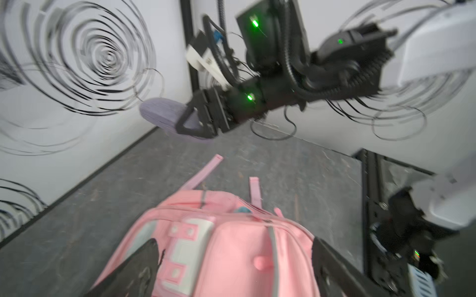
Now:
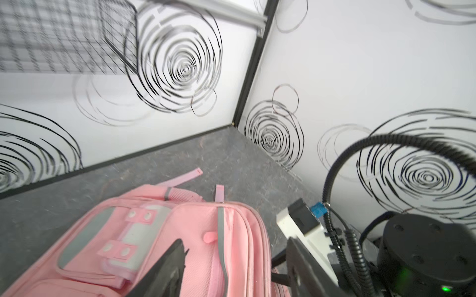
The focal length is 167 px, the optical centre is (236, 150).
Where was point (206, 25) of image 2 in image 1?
out of view
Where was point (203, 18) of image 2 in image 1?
out of view
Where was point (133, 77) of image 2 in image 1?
[47, 90]
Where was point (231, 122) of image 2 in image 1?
[192, 98]
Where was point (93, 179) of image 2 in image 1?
[62, 213]
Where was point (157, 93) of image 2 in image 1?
[89, 98]
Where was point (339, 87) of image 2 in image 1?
hidden
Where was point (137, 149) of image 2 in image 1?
[100, 164]
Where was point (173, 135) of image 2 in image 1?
[133, 135]
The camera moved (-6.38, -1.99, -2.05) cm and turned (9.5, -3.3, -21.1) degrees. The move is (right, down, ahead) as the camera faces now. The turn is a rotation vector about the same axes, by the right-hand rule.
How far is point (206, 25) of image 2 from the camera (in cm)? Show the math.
Match in image 1: out of view, so can't triangulate
Depth by eye ≈ 50.1 cm
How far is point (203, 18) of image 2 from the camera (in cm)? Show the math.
Match in image 1: out of view, so can't triangulate
Depth by eye ≈ 48.3 cm
